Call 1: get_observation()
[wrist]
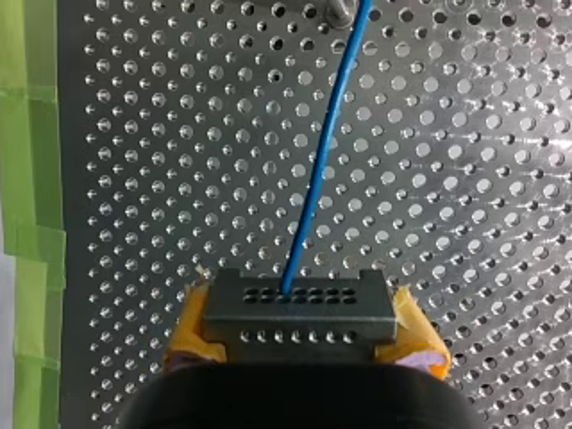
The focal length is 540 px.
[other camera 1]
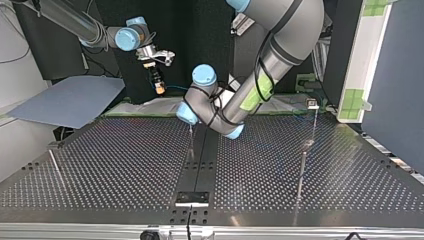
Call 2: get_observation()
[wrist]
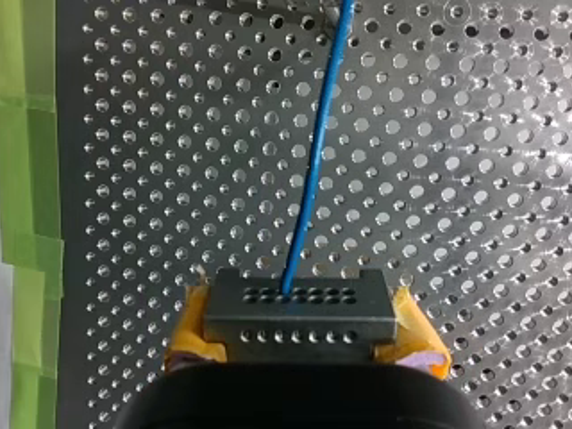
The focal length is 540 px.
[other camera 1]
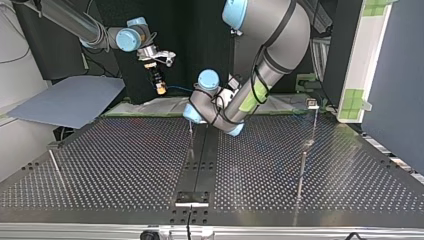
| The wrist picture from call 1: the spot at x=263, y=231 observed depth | 37.6 cm |
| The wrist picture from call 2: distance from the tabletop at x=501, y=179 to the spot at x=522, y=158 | 1.8 cm |
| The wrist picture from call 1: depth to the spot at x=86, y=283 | 40.9 cm |
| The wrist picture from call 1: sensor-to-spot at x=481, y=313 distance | 36.0 cm |
